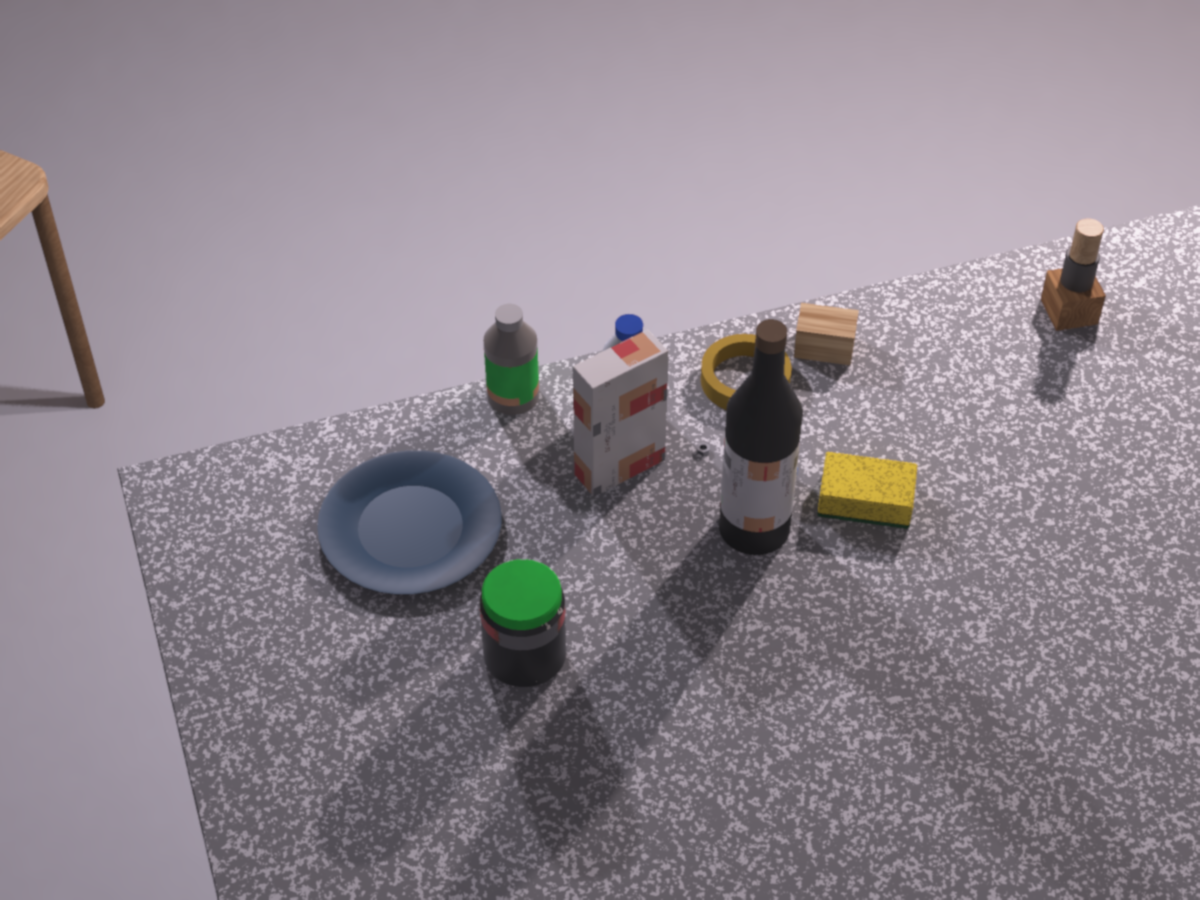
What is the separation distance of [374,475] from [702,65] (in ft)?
5.553

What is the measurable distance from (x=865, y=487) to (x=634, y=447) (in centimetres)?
24.8

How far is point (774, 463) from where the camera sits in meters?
2.042

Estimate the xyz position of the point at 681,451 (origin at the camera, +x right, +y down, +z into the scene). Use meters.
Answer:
(0.089, 0.002, 2.247)

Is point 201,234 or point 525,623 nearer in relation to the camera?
point 525,623

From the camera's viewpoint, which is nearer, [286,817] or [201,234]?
[286,817]

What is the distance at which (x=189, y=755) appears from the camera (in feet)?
6.550

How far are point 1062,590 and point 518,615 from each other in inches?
22.78

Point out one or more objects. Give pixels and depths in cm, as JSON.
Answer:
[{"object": "sponge", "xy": [867, 490], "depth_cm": 216.3}, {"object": "block", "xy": [825, 333], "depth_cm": 230.0}]

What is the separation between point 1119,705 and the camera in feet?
6.663

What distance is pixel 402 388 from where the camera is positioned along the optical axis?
10.423ft

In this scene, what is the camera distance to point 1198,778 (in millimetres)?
1977

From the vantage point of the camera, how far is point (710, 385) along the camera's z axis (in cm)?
227.8

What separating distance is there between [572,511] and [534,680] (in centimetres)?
23.1

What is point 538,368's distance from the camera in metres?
2.270

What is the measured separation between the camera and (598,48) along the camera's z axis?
3.716 metres

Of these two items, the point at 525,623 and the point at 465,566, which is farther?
the point at 465,566

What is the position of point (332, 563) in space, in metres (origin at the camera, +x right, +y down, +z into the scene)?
(-0.278, 0.118, 2.131)
